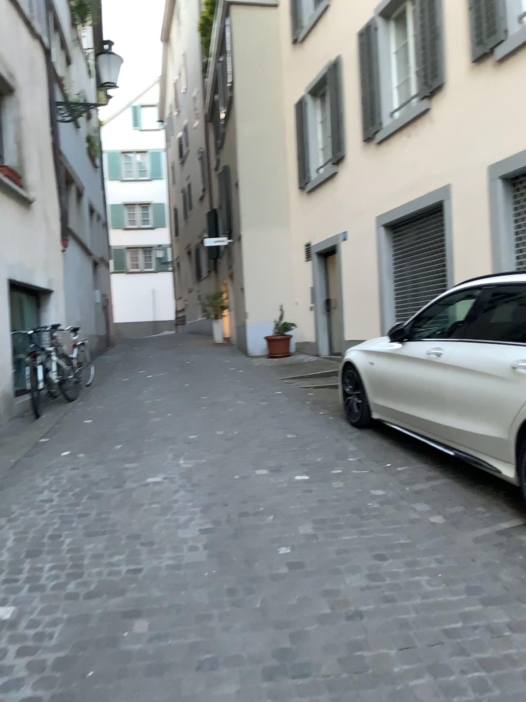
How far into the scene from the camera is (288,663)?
217cm

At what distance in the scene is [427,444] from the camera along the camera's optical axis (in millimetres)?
4477

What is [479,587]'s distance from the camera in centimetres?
267

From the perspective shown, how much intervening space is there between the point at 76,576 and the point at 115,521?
2.17 feet

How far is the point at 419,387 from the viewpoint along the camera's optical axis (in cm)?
442

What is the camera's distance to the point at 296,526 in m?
3.40

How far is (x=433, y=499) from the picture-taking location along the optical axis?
12.3 feet

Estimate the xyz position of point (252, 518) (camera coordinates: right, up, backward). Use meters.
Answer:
(-0.06, -1.06, -3.53)

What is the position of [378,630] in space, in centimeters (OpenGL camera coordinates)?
(47, -116, -236)

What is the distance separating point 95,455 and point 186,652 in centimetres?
293

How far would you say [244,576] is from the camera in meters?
2.82

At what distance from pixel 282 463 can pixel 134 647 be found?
246 centimetres

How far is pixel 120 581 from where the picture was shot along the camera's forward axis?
2.79m

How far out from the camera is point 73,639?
7.69 ft

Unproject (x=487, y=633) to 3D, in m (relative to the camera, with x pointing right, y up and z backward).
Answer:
(0.90, -1.16, -2.32)

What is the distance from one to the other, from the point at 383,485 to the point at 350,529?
2.54 ft

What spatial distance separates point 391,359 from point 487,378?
1.27m
